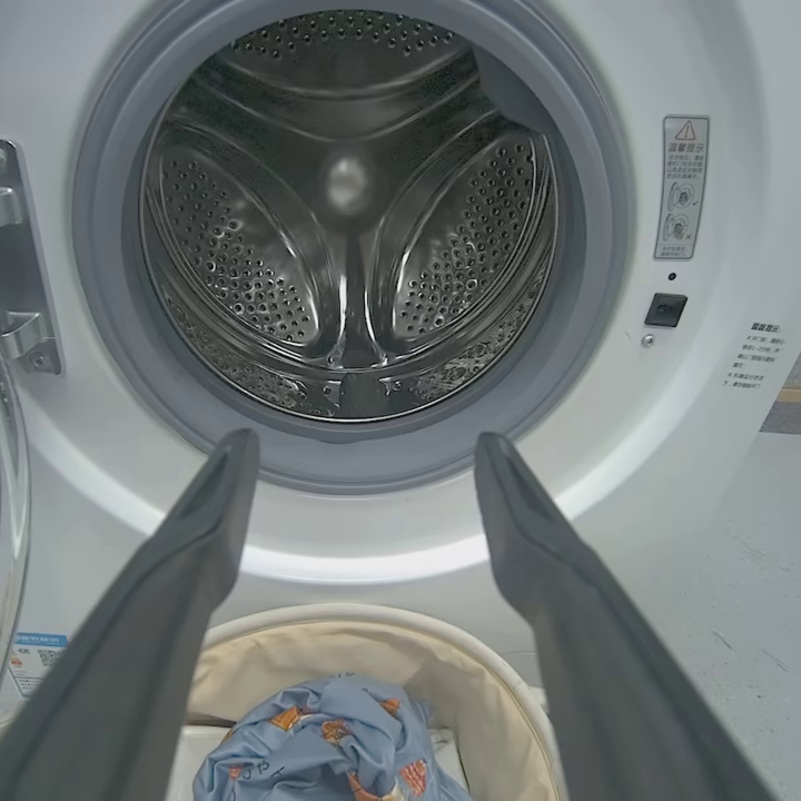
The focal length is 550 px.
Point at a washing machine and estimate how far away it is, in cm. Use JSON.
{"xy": [378, 229], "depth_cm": 62.9}
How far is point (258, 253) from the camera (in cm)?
62.2
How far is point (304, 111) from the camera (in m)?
0.54
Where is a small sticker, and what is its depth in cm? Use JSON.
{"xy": [684, 129], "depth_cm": 29.2}
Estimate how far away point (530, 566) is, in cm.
7.8
